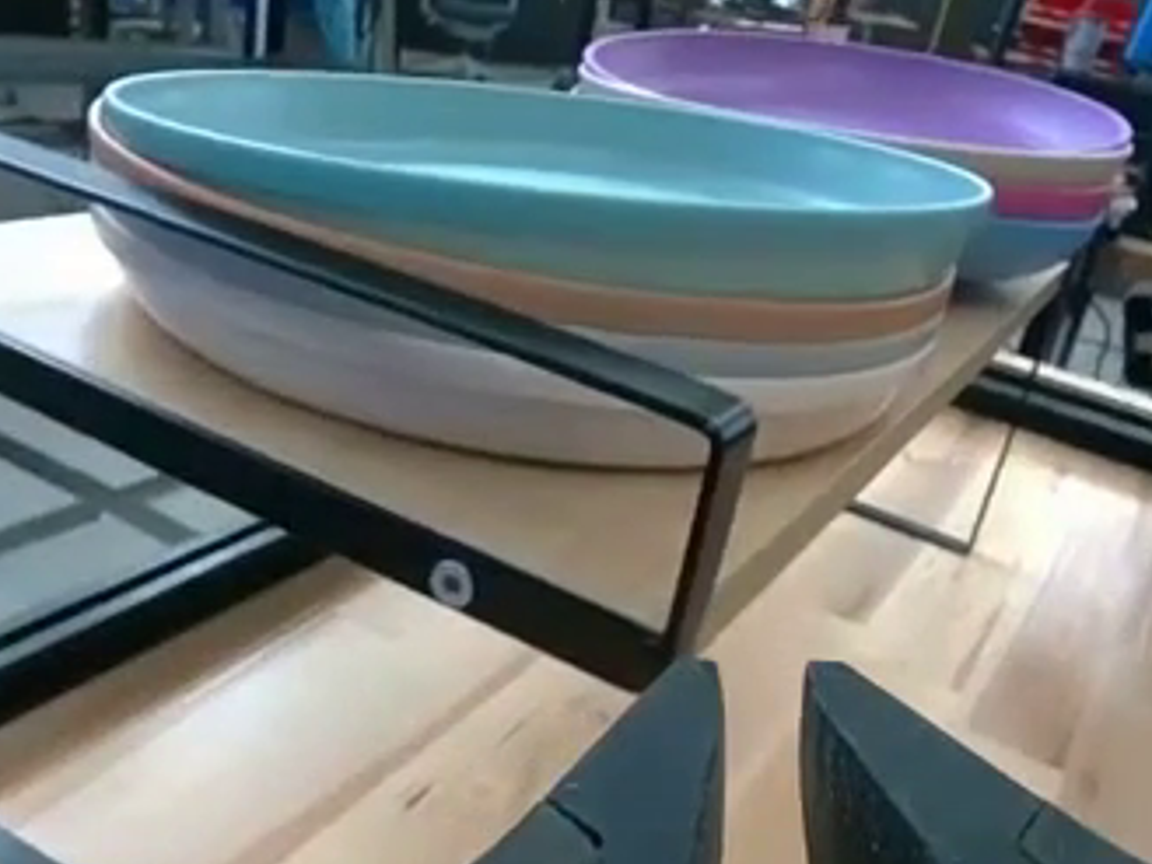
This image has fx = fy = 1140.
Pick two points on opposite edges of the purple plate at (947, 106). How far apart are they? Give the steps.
Physical size ~ 19.8 cm
Edge pixels: (591, 45), (1130, 135)
Size in the image = sqrt((1130 - 591)**2 + (135 - 45)**2) = 546 px
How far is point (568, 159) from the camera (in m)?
0.326
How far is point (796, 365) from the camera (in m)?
0.196
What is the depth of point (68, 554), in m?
1.934
